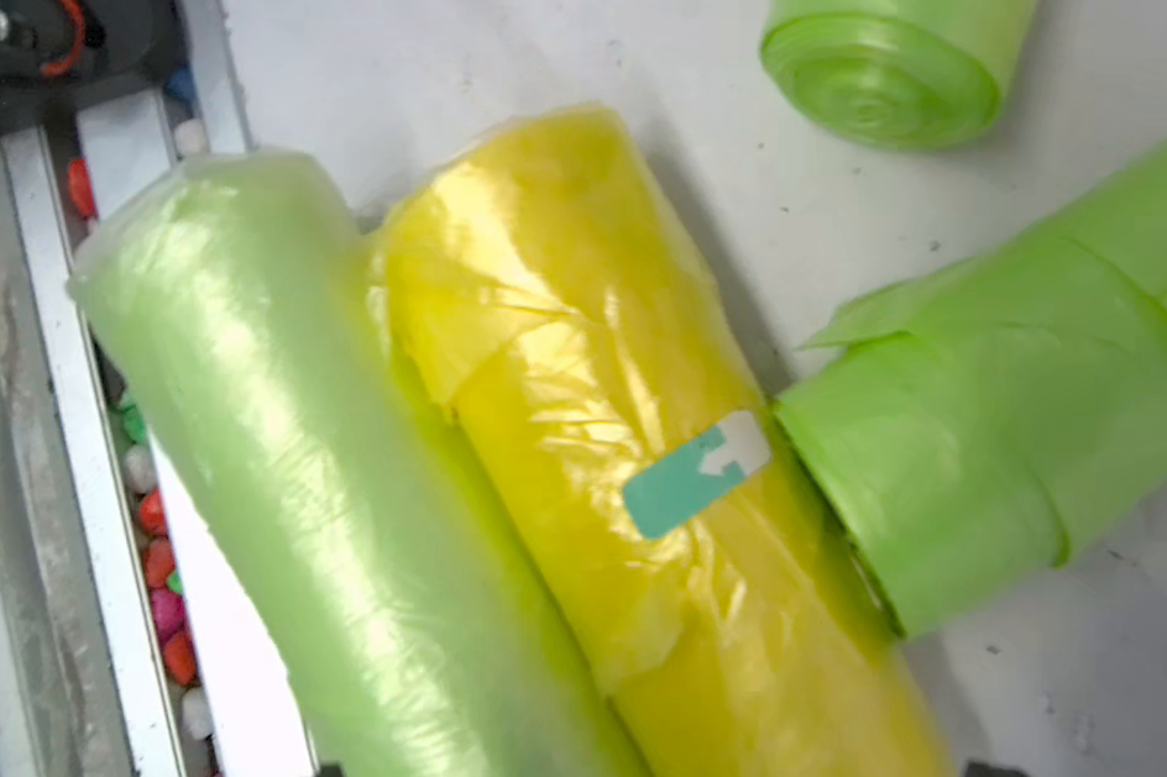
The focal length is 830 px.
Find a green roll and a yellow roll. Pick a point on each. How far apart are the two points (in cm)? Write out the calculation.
Green roll: at (1035, 377), depth ~ 13.6 cm
Yellow roll: at (556, 320), depth ~ 13.9 cm
Difference across the image ~ 7.9 cm
Depth difference = 13.9 - 13.6 = 0.3 cm
Straight-line distance = sqrt(difference across the image**2 + depth difference**2) = sqrt(7.9**2 + 0.3**2) = 7.9 cm
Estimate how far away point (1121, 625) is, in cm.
18.0
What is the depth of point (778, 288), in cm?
18.9
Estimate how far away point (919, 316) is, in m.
0.14
